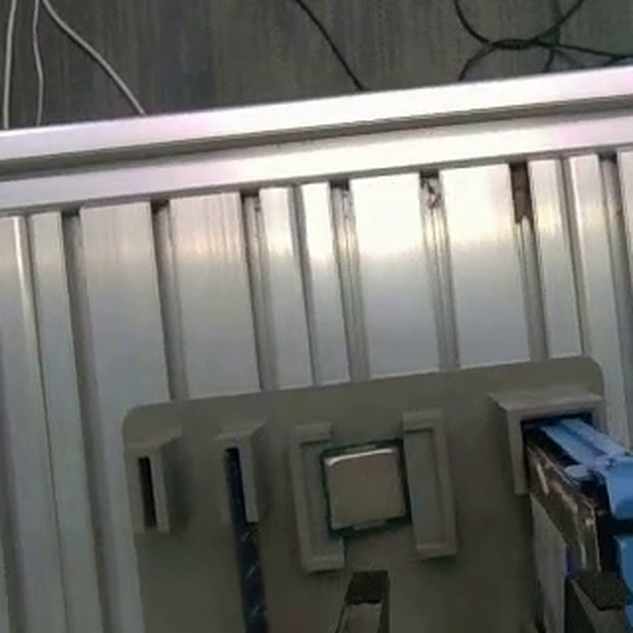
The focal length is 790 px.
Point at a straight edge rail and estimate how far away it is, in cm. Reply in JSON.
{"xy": [398, 117], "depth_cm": 34.8}
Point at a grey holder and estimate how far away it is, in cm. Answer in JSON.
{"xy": [398, 398], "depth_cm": 33.7}
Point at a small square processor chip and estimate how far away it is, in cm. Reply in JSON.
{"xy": [361, 487], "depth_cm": 32.6}
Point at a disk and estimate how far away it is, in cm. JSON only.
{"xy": [614, 503], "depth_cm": 18.6}
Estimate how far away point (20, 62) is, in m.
1.196
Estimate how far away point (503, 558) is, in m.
0.335
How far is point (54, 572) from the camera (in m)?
0.343
